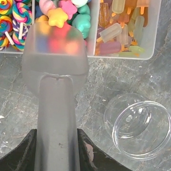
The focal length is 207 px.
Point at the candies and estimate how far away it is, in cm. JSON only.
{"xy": [57, 15], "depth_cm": 23.2}
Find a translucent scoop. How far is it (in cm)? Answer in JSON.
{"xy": [55, 58], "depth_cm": 17.1}
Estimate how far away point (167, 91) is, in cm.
32.3
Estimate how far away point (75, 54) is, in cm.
17.7
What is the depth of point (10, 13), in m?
0.247
